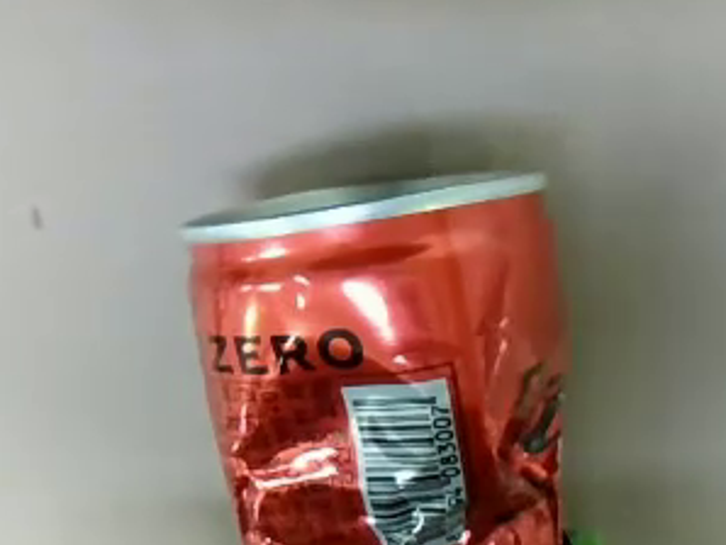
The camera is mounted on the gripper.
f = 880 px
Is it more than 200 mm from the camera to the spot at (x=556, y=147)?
no
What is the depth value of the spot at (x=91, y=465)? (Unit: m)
~0.165 m
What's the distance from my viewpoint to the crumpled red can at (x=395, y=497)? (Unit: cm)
~10.8 cm
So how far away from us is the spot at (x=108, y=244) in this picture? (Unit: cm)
~15.6 cm
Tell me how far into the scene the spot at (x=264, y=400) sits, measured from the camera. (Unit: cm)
~10.9 cm
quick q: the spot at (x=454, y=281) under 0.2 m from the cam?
yes
